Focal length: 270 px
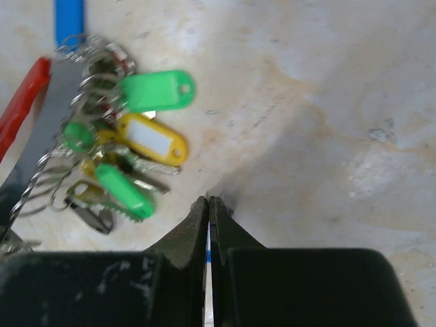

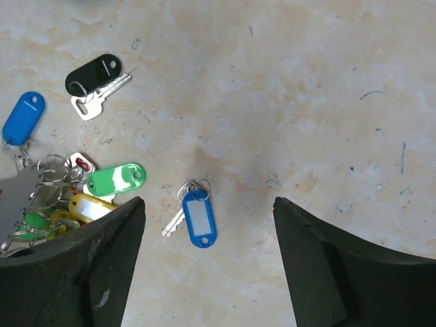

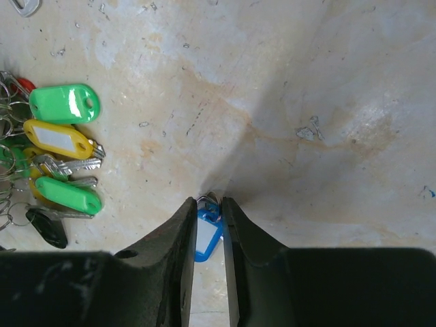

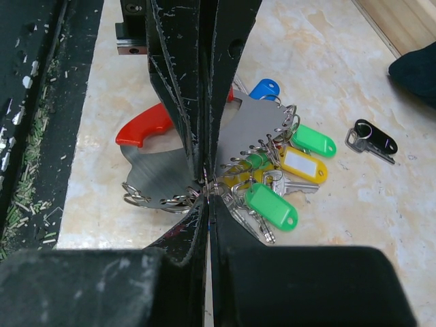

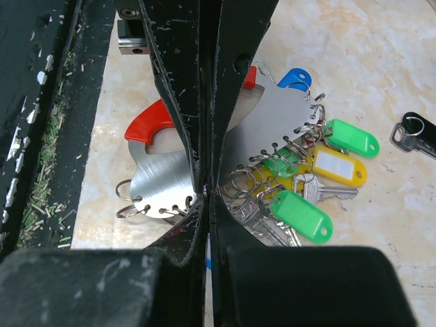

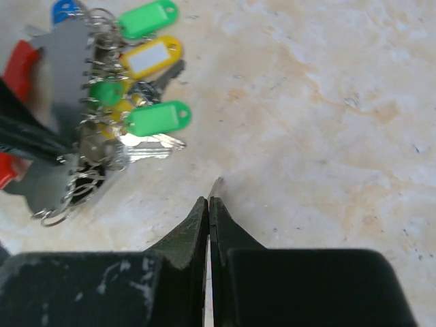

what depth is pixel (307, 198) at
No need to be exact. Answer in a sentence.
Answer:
The depth of pixel (307, 198) is 20 centimetres.
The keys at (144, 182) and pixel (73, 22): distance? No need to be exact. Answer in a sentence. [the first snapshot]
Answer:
The estimated distance from pixel (73, 22) to the keys at (144, 182) is 11 centimetres.
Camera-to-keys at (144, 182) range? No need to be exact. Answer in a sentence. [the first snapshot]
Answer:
The camera's distance to the keys at (144, 182) comes out to 18 centimetres.
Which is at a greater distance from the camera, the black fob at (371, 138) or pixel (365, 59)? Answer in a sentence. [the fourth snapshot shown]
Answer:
Comparing how far the black fob at (371, 138) and pixel (365, 59) are from the camera, the farther is pixel (365, 59).
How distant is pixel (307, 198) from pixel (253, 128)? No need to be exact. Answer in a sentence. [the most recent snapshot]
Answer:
The distance separating pixel (253, 128) and pixel (307, 198) is roughly 6 centimetres.
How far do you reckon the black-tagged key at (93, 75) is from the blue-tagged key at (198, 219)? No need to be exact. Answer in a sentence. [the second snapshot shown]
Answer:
The vector from the black-tagged key at (93, 75) to the blue-tagged key at (198, 219) has a length of 14 centimetres.
